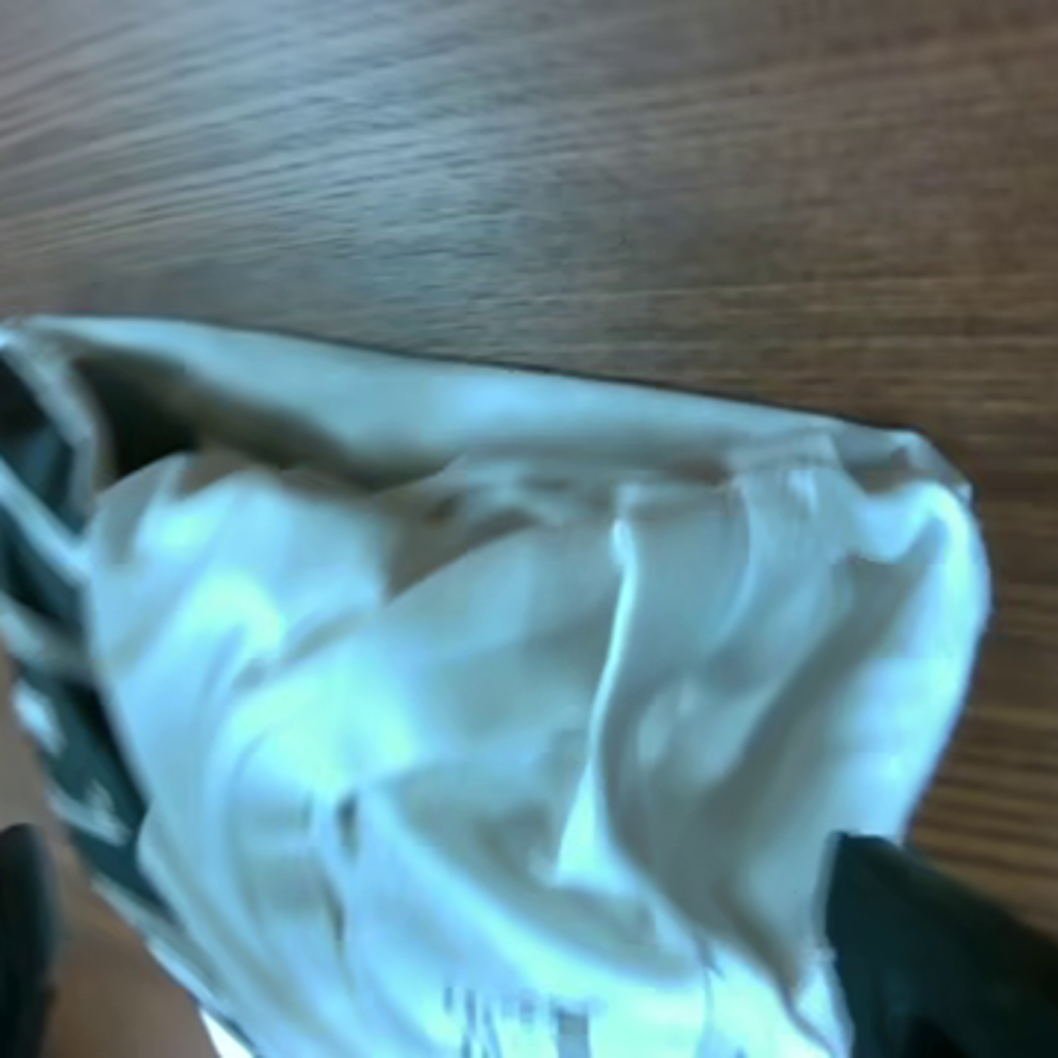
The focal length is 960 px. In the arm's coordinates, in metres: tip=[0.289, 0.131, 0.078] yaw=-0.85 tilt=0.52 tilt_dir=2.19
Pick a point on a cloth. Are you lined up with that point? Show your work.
Cloth: at (489, 642)
Going straight down, the gripper lands at: (594, 707)
Error right in the image ≈ -0.014 m
Error up in the image ≈ 0.007 m
Image right, in the arm's axes = (cos(yaw), sin(yaw)) = (cos(-0.85), sin(-0.85)) = (0.660, -0.751)
Image up, in the arm's axes = (-sin(yaw), cos(yaw)) = (0.751, 0.660)
Move = error right × image right + error up × image up = -0.014 × (0.660, -0.751) + 0.007 × (0.751, 0.660) = (-0.004, 0.015) m
New position = tip + move = (0.289, 0.131) + (-0.004, 0.015) = (0.285, 0.146) m
Length of the move = √((-0.004)² + 0.015²) = 0.016 m
Lined up (within 0.02 m)? 0.016 < 0.02, so yes
